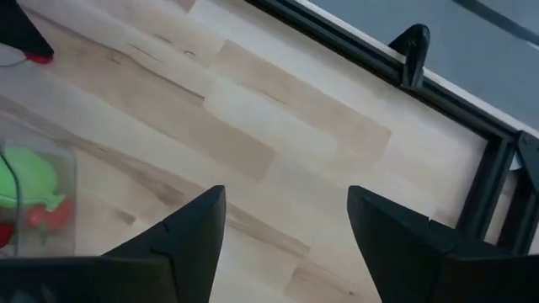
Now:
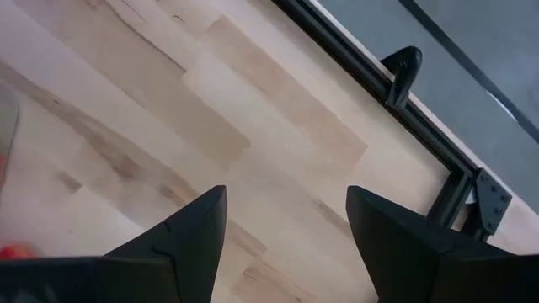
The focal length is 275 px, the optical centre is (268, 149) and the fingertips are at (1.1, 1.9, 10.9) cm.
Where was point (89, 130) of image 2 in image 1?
[134, 169]
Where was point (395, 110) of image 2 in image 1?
[413, 91]
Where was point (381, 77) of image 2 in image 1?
[391, 61]
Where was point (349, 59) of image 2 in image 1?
[356, 52]
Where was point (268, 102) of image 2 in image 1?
[284, 110]
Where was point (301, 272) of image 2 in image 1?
[349, 267]
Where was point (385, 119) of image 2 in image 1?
[405, 101]
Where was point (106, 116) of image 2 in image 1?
[145, 154]
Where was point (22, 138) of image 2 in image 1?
[81, 186]
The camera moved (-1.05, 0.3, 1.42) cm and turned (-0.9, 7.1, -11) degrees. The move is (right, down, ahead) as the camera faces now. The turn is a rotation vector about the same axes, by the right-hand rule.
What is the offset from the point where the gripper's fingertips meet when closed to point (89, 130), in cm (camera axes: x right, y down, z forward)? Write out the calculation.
In image 1: (134, 169)
Lens distortion: small
Corrected for the turn = (134, 169) rotated by (0.9, -7.1, 11) degrees = (88, 135)
Disparity in y = 135 − 130 = 5 px, too small to triangulate
Estimated depth ≈ 25.2 cm
Right of the camera ≈ -16.6 cm
Down from the camera ≈ -1.8 cm
From the fingertips = (right, down, depth) − fingertips = (-16.6, -1.8, 25.2) − (1.1, 1.9, 10.9) = (-17.7, -3.7, 14.3) cm
Between the fingers? no
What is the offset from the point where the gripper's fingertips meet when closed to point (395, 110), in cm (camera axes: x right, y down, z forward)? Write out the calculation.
In image 1: (413, 91)
Lens distortion: small
Corrected for the turn = (413, 91) rotated by (0.9, -7.1, 11) degrees = (381, 114)
Disparity in x = 381 − 395 = -14 px
Pixels from centre = 381 − 268 = 113 px
Depth = (focal length × move right − pixels from centre × move ahead) ÷ disparity = (275 × (-1.05) − 113 × 1.42) ÷ (-14) = (-288.75 − 160.46) ÷ (-14) = -449.21 ÷ (-14) = 32.1 cm
Right of the camera = (x − centre x) × depth ÷ focal length = (395 − 268) × 32.1 ÷ 275 = 14.8 cm
Down from the camera = (y − centre y) × depth ÷ focal length = (110 − 149) × 32.1 ÷ 275 = -4.6 cm
From the fingertips = (right, down, depth) − fingertips = (14.8, -4.6, 32.1) − (1.1, 1.9, 10.9) = (13.7, -6.5, 21.2) cm
Between the fingers? no
